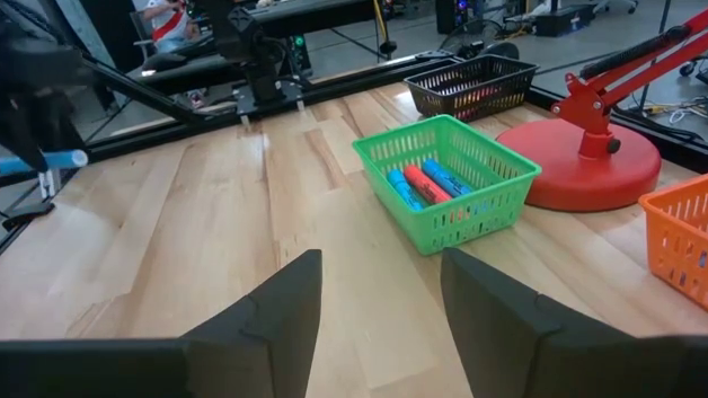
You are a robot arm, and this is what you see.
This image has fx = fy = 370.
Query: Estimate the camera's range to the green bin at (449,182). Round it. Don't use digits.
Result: thirty-six centimetres
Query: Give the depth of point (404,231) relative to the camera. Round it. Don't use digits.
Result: thirty-four centimetres
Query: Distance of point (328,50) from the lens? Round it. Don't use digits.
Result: four hundred eighty-four centimetres
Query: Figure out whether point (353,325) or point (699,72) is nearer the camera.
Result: point (353,325)
